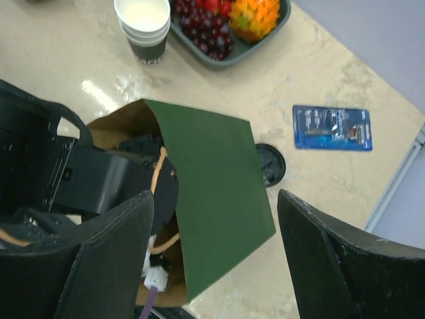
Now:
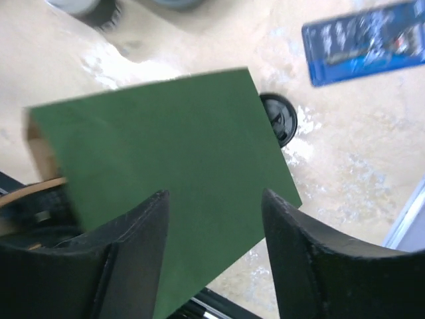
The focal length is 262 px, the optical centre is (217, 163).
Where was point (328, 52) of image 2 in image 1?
[308, 127]
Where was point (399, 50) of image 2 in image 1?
[352, 137]
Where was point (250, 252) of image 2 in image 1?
[229, 275]
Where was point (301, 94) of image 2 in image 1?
[287, 151]
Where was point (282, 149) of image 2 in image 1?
[267, 189]
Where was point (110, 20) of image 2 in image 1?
[156, 58]
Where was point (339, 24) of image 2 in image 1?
[316, 110]
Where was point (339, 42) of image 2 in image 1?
[315, 122]
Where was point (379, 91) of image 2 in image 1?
[338, 162]
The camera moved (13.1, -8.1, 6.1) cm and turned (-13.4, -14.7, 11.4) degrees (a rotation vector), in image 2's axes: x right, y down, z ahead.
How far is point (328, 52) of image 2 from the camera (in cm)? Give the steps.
In image 1: (308, 127)
Lens distortion: small
Corrected for the turn = (308, 127) rotated by (13.4, 14.7, -11.4) degrees = (385, 22)
Shift in x = 385 - 328 = 57 px
Pixels from centre = 385 - 217 = 168 px
Depth = (focal length * move right - pixels from centre * move ahead) / shift = (262 * 13.1 - 168 * 6.1) / 57 = (3432.2 - 1024.8) / 57 = 2407.4 / 57 = 42.2 cm
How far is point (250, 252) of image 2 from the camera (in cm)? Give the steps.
In image 1: (229, 275)
Lens distortion: small
Corrected for the turn = (229, 275) rotated by (13.4, 14.7, -11.4) degrees = (311, 201)
Shift in x = 311 - 250 = 61 px
Pixels from centre = 311 - 217 = 94 px
Depth = (focal length * move right - pixels from centre * move ahead) / shift = (262 * 13.1 - 94 * 6.1) / 61 = (3432.2 - 573.4) / 61 = 2858.8 / 61 = 46.9 cm
